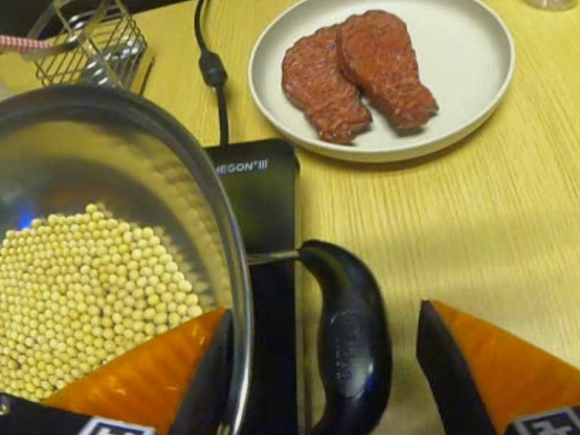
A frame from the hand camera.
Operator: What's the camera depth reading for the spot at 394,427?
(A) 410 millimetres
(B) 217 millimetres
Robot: B
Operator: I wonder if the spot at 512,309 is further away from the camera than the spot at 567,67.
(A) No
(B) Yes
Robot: A
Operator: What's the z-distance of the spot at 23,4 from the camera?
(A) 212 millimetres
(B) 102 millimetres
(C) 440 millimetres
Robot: C
